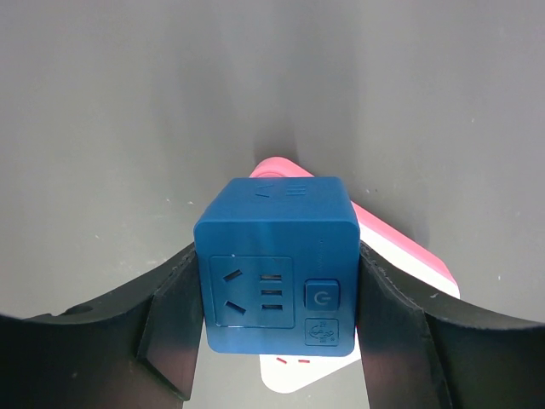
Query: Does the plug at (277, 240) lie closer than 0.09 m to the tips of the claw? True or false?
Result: true
